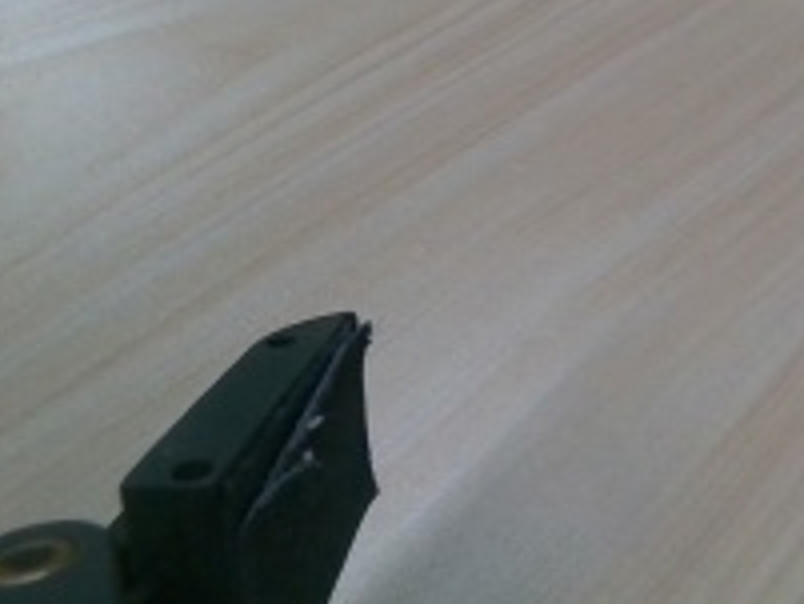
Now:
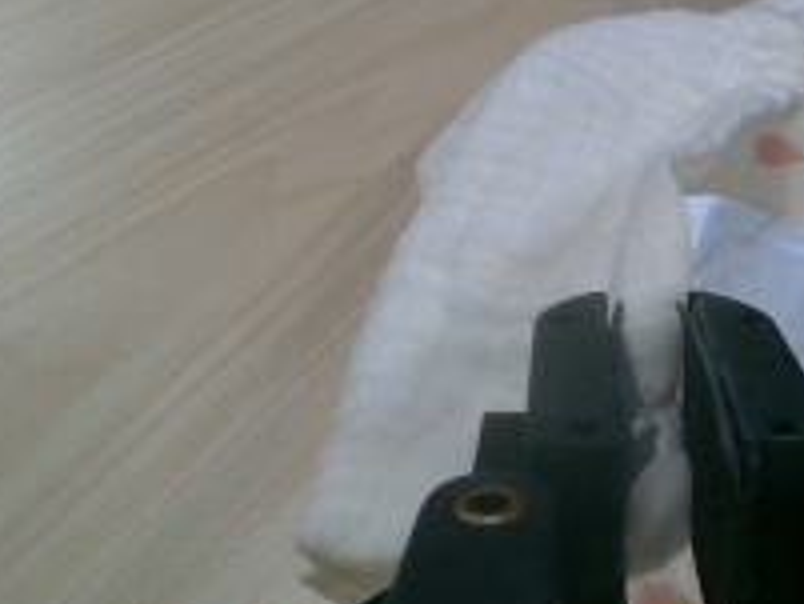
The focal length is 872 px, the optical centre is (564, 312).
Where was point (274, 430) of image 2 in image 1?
[413, 126]
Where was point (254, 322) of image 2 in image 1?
[402, 41]
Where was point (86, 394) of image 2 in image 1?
[251, 70]
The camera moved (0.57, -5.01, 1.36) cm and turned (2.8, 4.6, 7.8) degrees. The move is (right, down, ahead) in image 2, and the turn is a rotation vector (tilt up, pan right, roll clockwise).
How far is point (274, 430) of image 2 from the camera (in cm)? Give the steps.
Match in image 1: (413, 126)
Lens distortion: small
With the camera's turn undone = (413, 126) rotated by (-2.8, -4.6, -7.8) degrees = (320, 194)
Shift in y = 194 - 430 = -236 px
Pixels from centre = 194 - 312 = -118 px
Depth = (focal length * move down - pixels from centre * move ahead) / shift = (872 * (-5.01) - (-118) * 1.36) / (-236) = (-4368.72 - (-160.48)) / (-236) = -4208.24 / (-236) = 17.8 cm
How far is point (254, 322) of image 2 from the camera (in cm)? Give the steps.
Match in image 1: (402, 41)
Lens distortion: small
With the camera's turn undone = (402, 41) rotated by (-2.8, -4.6, -7.8) degrees = (298, 111)
Shift in y = 111 - 322 = -211 px
Pixels from centre = 111 - 312 = -201 px
Depth = (focal length * move down - pixels from centre * move ahead) / shift = (872 * (-5.01) - (-201) * 1.36) / (-211) = (-4368.72 - (-273.36)) / (-211) = -4095.36 / (-211) = 19.4 cm
